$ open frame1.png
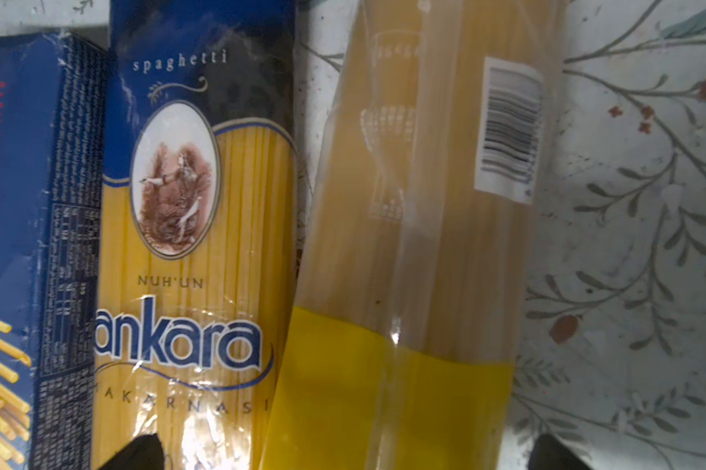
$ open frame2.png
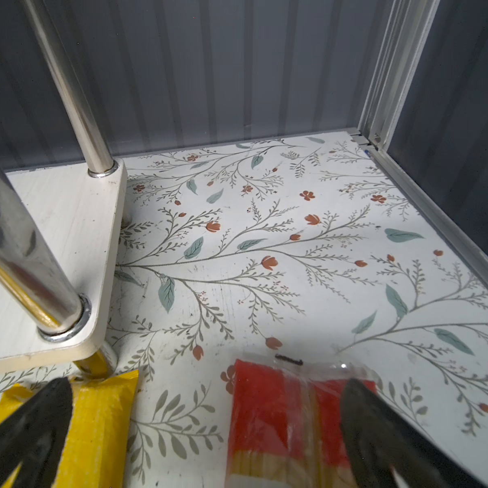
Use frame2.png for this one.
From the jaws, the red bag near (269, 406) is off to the right as seen in the photo.
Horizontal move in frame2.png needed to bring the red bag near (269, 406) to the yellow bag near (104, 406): left.
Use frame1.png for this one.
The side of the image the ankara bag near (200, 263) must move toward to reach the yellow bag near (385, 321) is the right.
